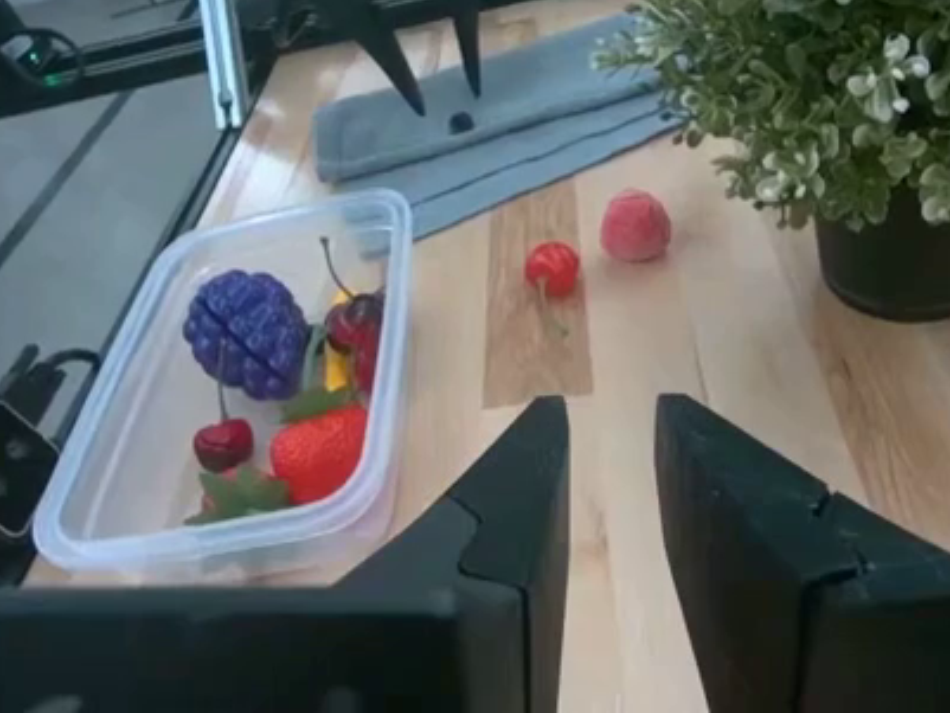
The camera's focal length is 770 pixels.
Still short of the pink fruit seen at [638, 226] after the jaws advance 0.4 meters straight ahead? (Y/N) N
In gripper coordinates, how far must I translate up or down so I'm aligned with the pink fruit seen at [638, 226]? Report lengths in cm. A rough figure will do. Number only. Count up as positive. -4
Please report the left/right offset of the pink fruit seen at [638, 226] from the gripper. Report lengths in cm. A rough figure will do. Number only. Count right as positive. +3
